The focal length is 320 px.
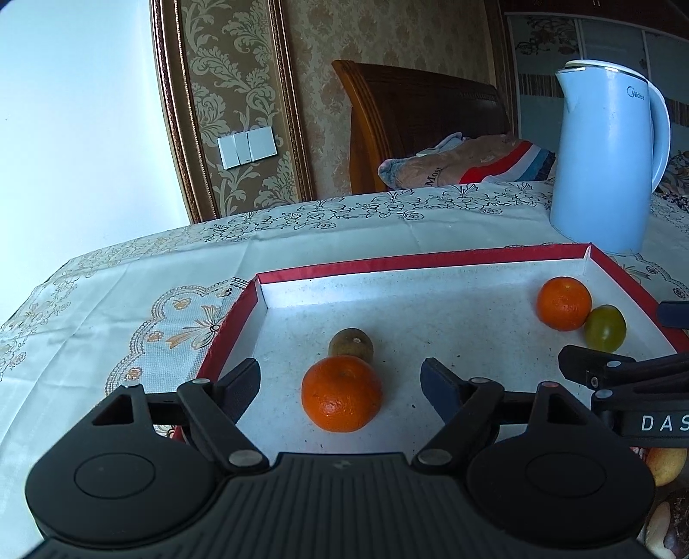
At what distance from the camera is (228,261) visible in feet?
1.242

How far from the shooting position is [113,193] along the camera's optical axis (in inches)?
25.25

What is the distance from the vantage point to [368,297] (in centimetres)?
26.9

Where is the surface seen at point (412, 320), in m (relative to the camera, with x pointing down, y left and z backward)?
(0.026, -0.054, -0.240)

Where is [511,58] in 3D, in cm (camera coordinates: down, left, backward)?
(-231.7, -173.8, -232.3)

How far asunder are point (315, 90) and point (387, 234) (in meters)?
0.861

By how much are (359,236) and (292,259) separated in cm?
8.9

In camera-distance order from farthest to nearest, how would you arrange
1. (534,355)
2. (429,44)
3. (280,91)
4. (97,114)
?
(429,44), (280,91), (97,114), (534,355)

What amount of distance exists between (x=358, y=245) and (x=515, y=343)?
0.706 ft

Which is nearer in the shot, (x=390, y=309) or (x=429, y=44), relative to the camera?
(x=390, y=309)

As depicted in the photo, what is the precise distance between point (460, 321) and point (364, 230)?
0.677ft

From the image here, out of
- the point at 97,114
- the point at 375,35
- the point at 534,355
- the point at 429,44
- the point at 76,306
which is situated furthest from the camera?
the point at 429,44

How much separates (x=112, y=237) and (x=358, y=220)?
2.175 ft

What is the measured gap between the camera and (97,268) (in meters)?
0.446

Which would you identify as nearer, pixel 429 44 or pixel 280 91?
pixel 280 91

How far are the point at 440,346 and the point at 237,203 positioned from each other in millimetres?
781

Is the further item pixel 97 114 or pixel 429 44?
pixel 429 44

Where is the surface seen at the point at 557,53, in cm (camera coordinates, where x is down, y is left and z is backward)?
(-241.1, -224.6, -209.9)

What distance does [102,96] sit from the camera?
1.710 feet

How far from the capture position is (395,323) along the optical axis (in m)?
0.241

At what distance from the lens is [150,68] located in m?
0.554

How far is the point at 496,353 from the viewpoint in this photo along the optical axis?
19.7 cm

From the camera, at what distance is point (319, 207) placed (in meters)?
0.511
